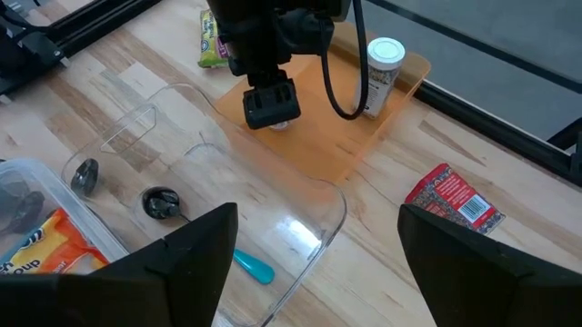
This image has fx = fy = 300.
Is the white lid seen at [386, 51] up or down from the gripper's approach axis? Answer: up
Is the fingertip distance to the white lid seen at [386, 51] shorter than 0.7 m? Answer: yes
